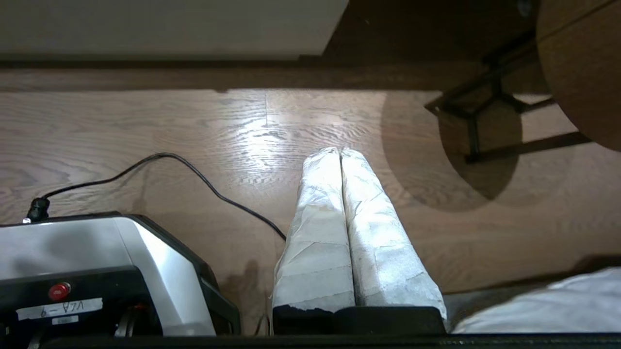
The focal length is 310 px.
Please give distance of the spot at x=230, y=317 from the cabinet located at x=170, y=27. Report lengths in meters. about 0.610 m
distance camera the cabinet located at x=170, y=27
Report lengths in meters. about 0.650 m
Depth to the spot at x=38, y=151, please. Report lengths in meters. about 0.773 m
